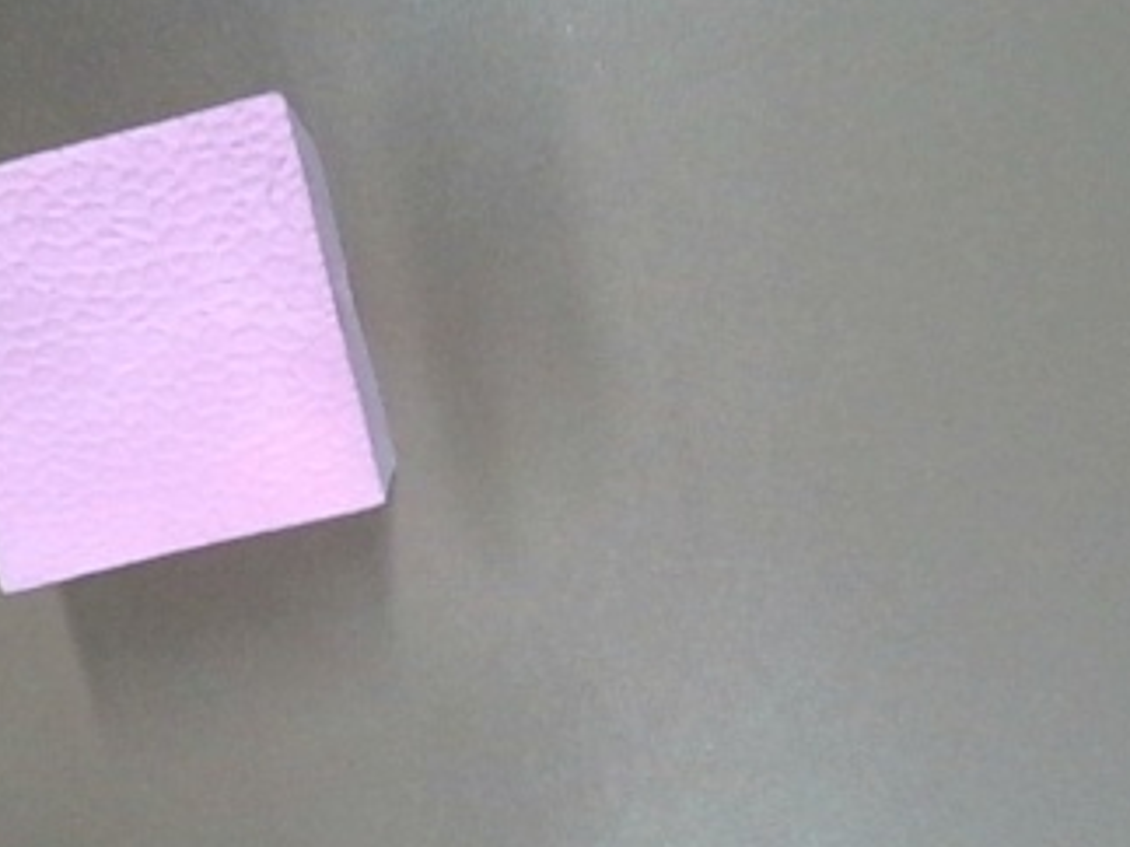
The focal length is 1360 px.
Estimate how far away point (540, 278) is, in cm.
25.2
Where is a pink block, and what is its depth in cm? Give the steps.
Location: (134, 309)
Endpoints: (91, 143), (194, 543)
Apparent size = √((194 − 91)² + (543 − 143)²) = 413 px
True size ≈ 5.8 cm
Depth = focal length × true size / apparent size = 1360 × 5.8 / 413 = 19.1 cm
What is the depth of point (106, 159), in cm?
19.0
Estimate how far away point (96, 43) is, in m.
0.245
